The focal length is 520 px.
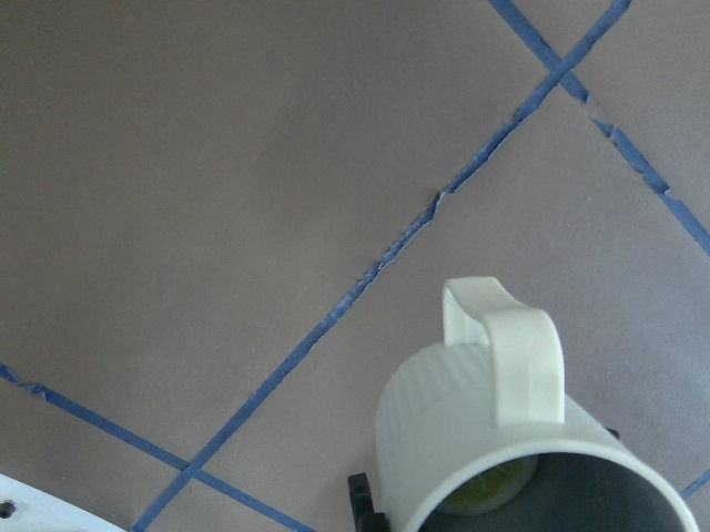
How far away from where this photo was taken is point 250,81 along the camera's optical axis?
310 millimetres

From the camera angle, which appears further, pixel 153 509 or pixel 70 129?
pixel 153 509

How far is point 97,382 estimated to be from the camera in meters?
0.37

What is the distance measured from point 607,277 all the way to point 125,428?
1.242 feet

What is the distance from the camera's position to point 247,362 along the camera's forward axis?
1.234 ft

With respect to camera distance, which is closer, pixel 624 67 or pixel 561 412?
pixel 561 412

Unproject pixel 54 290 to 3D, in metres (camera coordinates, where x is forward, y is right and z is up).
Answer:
(0.339, -0.198, -0.014)

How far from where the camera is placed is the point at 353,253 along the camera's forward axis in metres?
0.36

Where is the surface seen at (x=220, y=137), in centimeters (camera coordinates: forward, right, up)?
(32.0, -8.4, 8.1)

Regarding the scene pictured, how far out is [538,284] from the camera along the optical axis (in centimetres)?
38.5

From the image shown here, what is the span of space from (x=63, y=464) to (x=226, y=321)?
17.2 centimetres

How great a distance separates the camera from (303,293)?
363 millimetres

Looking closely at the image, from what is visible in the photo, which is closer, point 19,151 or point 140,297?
point 19,151

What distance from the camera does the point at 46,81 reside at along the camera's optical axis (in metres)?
0.30

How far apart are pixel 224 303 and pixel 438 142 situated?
0.18 metres

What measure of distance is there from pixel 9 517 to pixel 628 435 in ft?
1.62

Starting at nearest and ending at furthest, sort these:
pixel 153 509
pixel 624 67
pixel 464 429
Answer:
pixel 464 429
pixel 624 67
pixel 153 509

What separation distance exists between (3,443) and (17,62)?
0.27m

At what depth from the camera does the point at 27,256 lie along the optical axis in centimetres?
32.9

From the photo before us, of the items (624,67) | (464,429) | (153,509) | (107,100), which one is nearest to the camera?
(464,429)

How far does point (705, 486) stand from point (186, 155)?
533 mm

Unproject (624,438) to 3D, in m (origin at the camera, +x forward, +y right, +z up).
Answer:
(0.449, 0.234, -0.148)

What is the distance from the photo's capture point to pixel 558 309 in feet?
1.30
